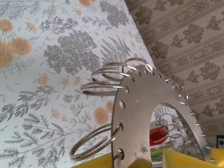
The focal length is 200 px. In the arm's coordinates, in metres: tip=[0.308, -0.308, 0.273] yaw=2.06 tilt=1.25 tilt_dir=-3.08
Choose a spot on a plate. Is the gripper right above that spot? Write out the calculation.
Plate: at (137, 112)
Going straight down, the gripper lands at: (142, 159)
Error right in the image ≈ -0.003 m
Error up in the image ≈ 0.023 m
Image right, in the arm's axes = (cos(yaw), sin(yaw)) = (cos(2.06), sin(2.06)) = (-0.470, 0.883)
Image up, in the arm's axes = (-sin(yaw), cos(yaw)) = (-0.883, -0.470)
Move = error right × image right + error up × image up = -0.003 × (-0.470, 0.883) + 0.023 × (-0.883, -0.470) = (-0.019, -0.013) m
New position = tip + move = (0.308, -0.308) + (-0.019, -0.013) = (0.289, -0.321) m
Distance to move = √((-0.019)² + (-0.013)²) = 0.023 m
Lined up (within 0.02 m)? 0.023 ≥ 0.02, so no
